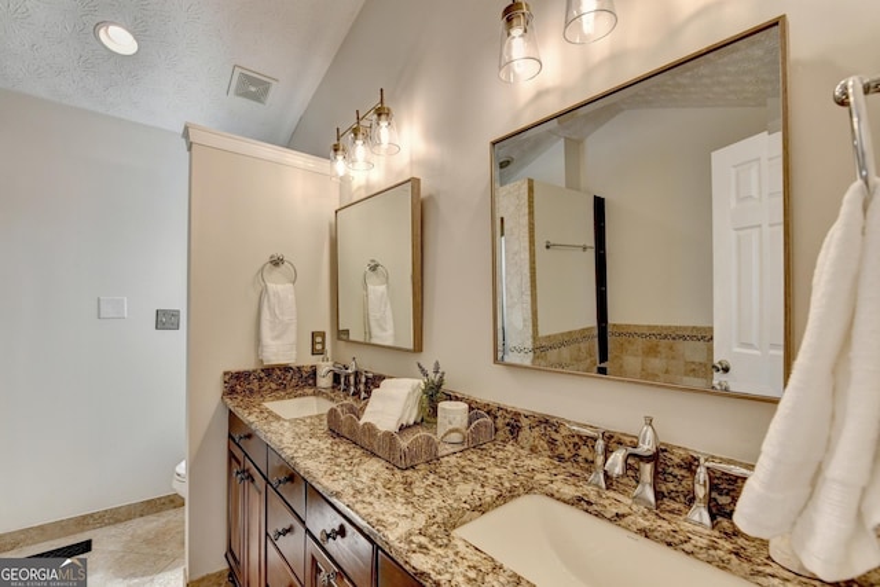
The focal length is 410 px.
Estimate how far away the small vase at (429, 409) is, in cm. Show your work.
Opposite edges: (428, 395), (428, 423)
Physical size ≈ 9.2 cm
Size in the image = 423 - 395 = 28 px
Distance = focal length * physical size / size in the image = 410 * 9.2 / 28 = 134.7 cm
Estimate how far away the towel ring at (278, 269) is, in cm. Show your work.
Opposite edges: (259, 271), (297, 271)
Physical size ≈ 18.9 cm
Size in the image = 297 - 259 = 38 px
Distance = focal length * physical size / size in the image = 410 * 18.9 / 38 = 203.9 cm
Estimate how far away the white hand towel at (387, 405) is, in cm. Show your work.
Opposite edges: (360, 416), (418, 416)
Physical size ≈ 18.2 cm
Size in the image = 418 - 360 = 58 px
Distance = focal length * physical size / size in the image = 410 * 18.2 / 58 = 128.7 cm
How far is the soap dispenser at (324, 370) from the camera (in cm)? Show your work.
Opposite edges: (325, 352), (324, 389)
Physical size ≈ 18.2 cm
Size in the image = sqrt((325 - 324)^2 + (389 - 352)^2) = 37 px
Distance = focal length * physical size / size in the image = 410 * 18.2 / 37 = 201.7 cm
